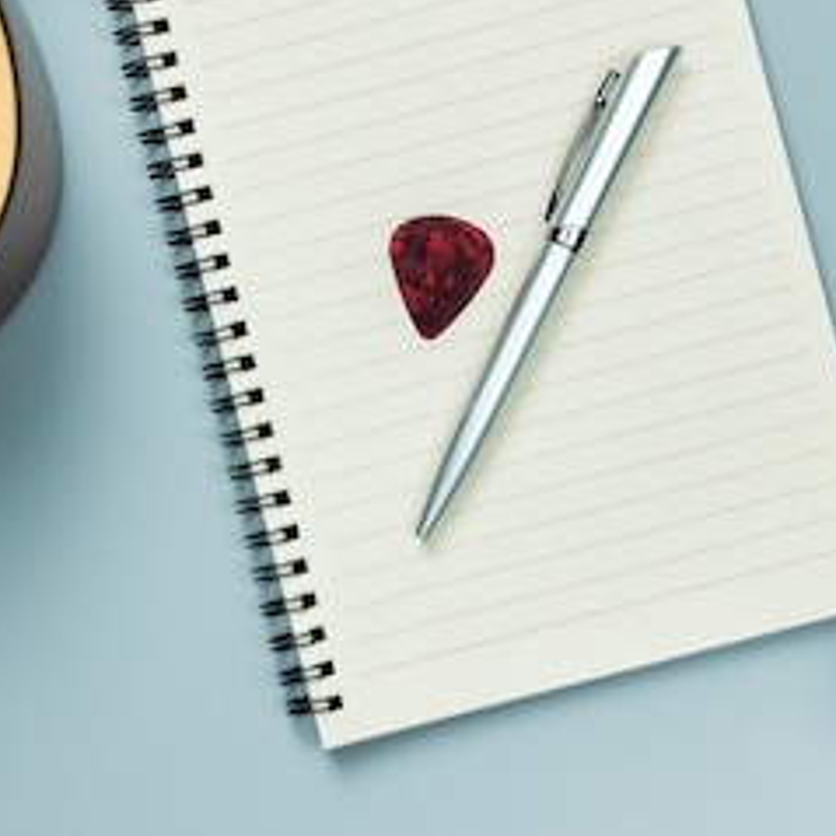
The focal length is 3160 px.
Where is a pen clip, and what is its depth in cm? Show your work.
Location: (582, 145)
Opposite edges: (547, 218), (617, 71)
Size in the image = sqrt((617 - 547)^2 + (218 - 71)^2) = 163 px
True size: about 4.1 cm
Depth = focal length * true size / size in the image = 3160 * 4.1 / 163 = 79.5 cm
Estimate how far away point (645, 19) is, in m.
0.802
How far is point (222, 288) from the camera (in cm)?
79.5
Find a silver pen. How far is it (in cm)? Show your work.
Location: (554, 257)
Opposite edges: (421, 536), (659, 47)
Size in the image = sqrt((659 - 421)^2 + (536 - 47)^2) = 544 px
True size: about 13.6 cm
Depth = focal length * true size / size in the image = 3160 * 13.6 / 544 = 79.0 cm
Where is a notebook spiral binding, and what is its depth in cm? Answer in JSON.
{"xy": [222, 337], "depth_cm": 79.5}
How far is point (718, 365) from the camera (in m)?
0.796
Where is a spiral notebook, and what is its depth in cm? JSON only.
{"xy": [480, 124], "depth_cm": 79.8}
